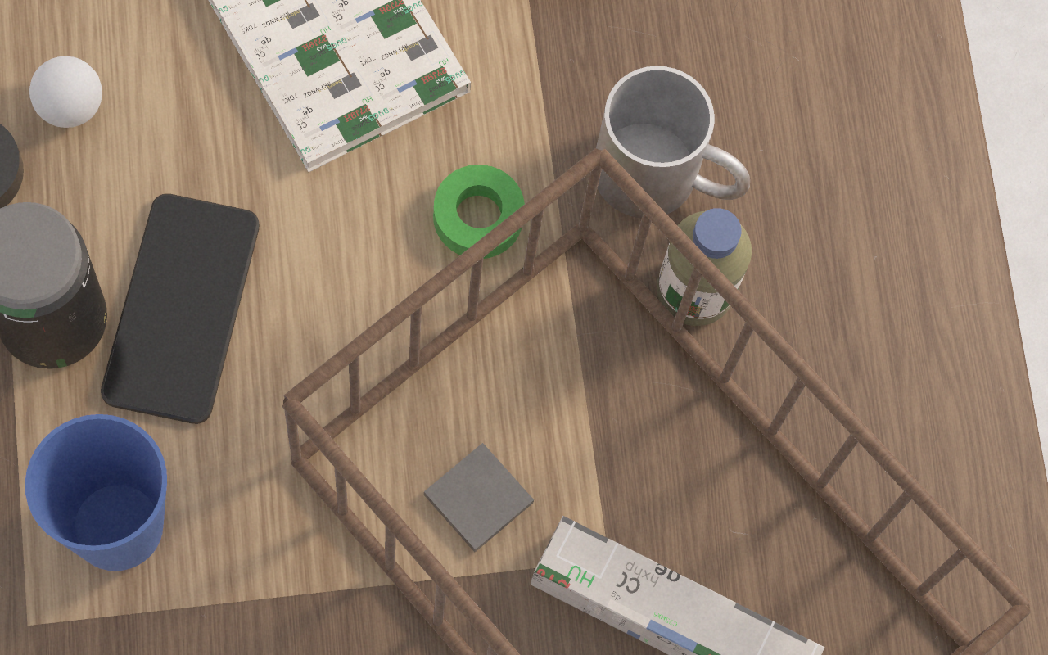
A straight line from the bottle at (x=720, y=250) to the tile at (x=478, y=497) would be 23 centimeters long.
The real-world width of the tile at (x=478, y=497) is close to 5 centimeters.
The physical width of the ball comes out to 5 centimeters.
